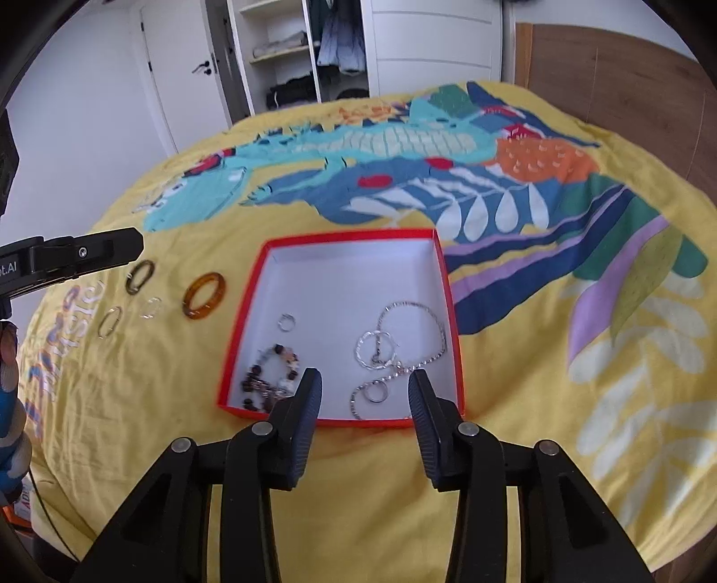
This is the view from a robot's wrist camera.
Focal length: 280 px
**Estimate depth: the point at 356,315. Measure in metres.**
Around 0.283 m.

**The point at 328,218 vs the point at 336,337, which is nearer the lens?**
The point at 336,337.

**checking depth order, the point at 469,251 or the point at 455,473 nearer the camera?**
The point at 455,473.

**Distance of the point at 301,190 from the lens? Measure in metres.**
Around 0.451 m.

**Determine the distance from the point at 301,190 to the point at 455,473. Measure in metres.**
Around 0.480 m.

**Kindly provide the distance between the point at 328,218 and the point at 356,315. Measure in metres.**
Around 0.168 m.

